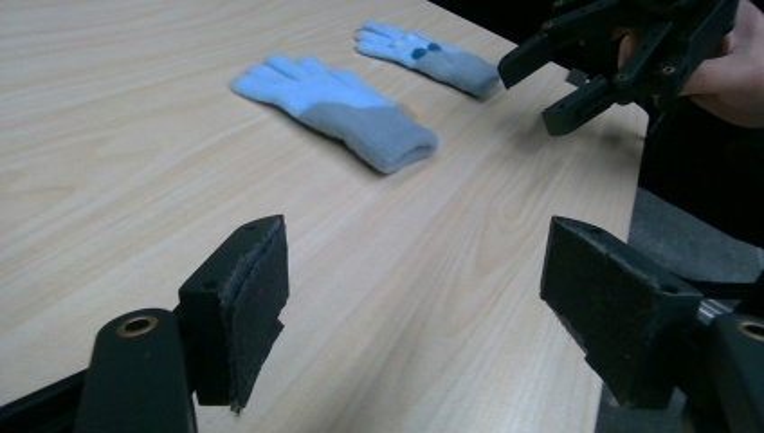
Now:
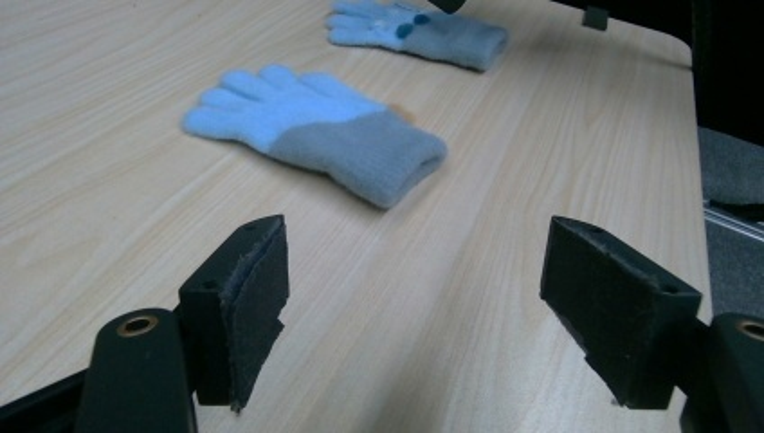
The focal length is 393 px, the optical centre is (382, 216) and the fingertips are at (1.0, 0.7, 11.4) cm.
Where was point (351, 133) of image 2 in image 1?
[366, 116]
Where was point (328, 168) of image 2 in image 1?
[345, 136]
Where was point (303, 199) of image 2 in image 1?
[320, 156]
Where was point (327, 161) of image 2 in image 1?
[344, 129]
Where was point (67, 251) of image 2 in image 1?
[135, 153]
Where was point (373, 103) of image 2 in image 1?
[386, 100]
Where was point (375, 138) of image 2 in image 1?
[384, 123]
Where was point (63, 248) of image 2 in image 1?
[132, 151]
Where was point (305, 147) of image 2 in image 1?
[329, 116]
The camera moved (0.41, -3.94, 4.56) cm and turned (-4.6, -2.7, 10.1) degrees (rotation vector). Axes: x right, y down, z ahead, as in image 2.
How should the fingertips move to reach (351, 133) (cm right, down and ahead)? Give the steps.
Match in image 1: (366, 116)
Lens distortion: small
Corrected for the turn = (366, 116) rotated by (4.6, 2.7, -10.1) degrees = (364, 85)
Shift in y = 85 - 133 = -48 px
Pixels from centre = 85 - 216 = -131 px
Depth = (focal length × move down - pixels from centre × move ahead) / shift = (393 × (-3.94) - (-131) × 4.56) / (-48) = (-1548.42 - (-597.36)) / (-48) = -951.06 / (-48) = 19.8 cm
Right of the camera = (x - centre x) × depth / focal length = (351 - 382) × 19.8 / 393 = -1.6 cm
Down from the camera = (y - centre y) × depth / focal length = (133 - 216) × 19.8 / 393 = -4.2 cm
From the fingertips = (right, down, depth) - fingertips = (-1.6, -4.2, 19.8) - (1.0, 0.7, 11.4) = (-2.6, -4.9, 8.4) cm
Between the fingers? no
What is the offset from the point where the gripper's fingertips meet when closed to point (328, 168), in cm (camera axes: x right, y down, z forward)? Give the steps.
Match in image 1: (345, 136)
Lens distortion: small
Corrected for the turn = (345, 136) rotated by (4.6, 2.7, -10.1) degrees = (347, 109)
Shift in y = 109 - 168 = -59 px
Pixels from centre = 109 - 216 = -107 px
Depth = (focal length × move down - pixels from centre × move ahead) / shift = (393 × (-3.94) - (-107) × 4.56) / (-59) = (-1548.42 - (-487.92)) / (-59) = -1060.5 / (-59) = 18.0 cm
Right of the camera = (x - centre x) × depth / focal length = (328 - 382) × 18.0 / 393 = -2.5 cm
Down from the camera = (y - centre y) × depth / focal length = (168 - 216) × 18.0 / 393 = -2.2 cm
From the fingertips = (right, down, depth) - fingertips = (-2.5, -2.2, 18.0) - (1.0, 0.7, 11.4) = (-3.5, -2.9, 6.6) cm
Between the fingers? no
